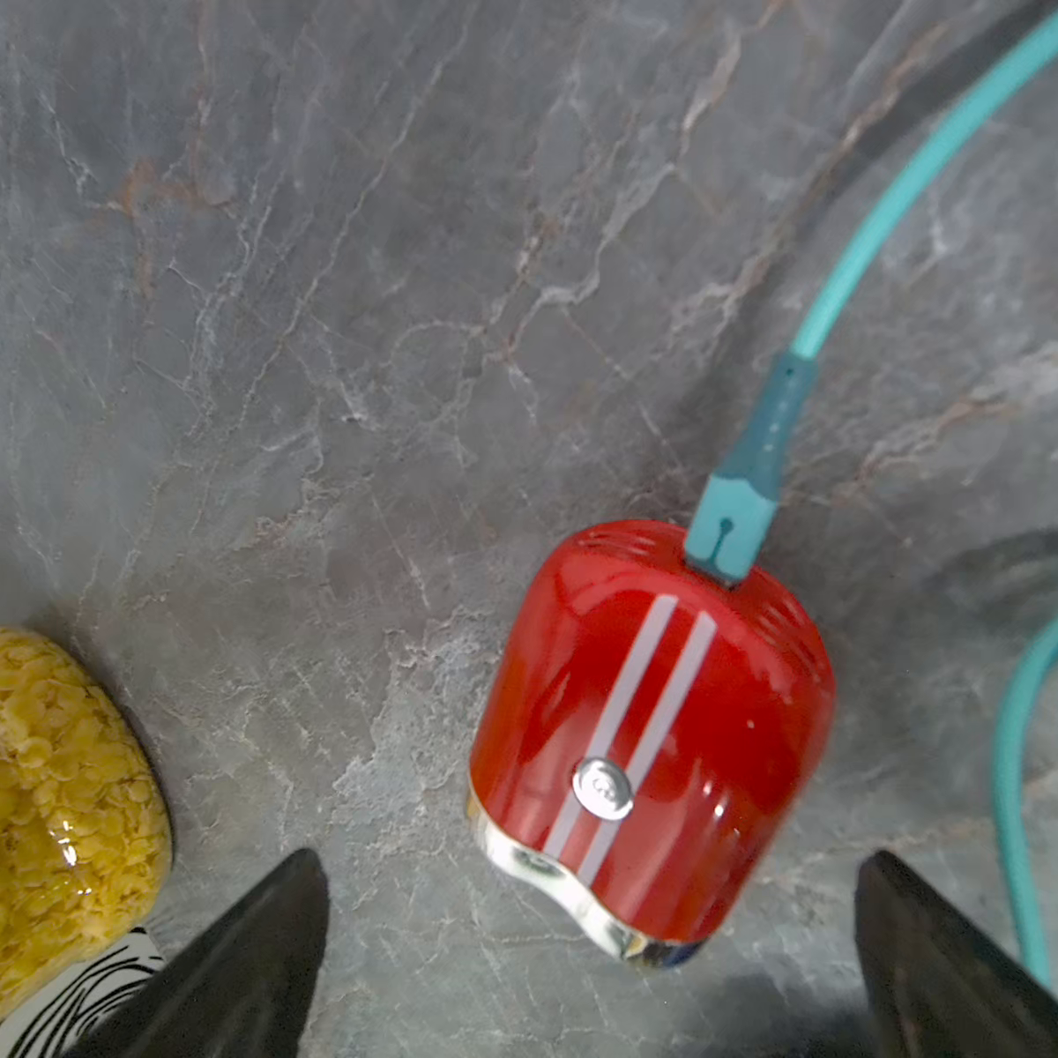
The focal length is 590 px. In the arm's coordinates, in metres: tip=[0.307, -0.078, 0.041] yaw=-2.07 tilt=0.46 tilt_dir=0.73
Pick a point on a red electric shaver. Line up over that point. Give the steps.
Red electric shaver: at (645, 743)
Going straight down, the gripper lands at: (600, 857)
Offset right in the image: about 0.006 m
Offset up in the image: about 0.022 m
Image right, in the arm's axes = (cos(yaw), sin(yaw)) = (cos(-2.07), sin(-2.07)) = (-0.479, -0.878)
Image up, in the arm's axes = (-sin(yaw), cos(yaw)) = (0.878, -0.479)
Move = offset right * image right + offset up * image up = 0.006 * (-0.479, -0.878) + 0.022 * (0.878, -0.479) = (0.016, -0.016) m
Goal = tip + move = (0.307, -0.078) + (0.016, -0.016) = (0.323, -0.094) m
Length of the move = sqrt(0.016^2 + (-0.016)^2) = 0.023 m
Lined up already (within 0.02 m)? 0.023 >= 0.02, so no
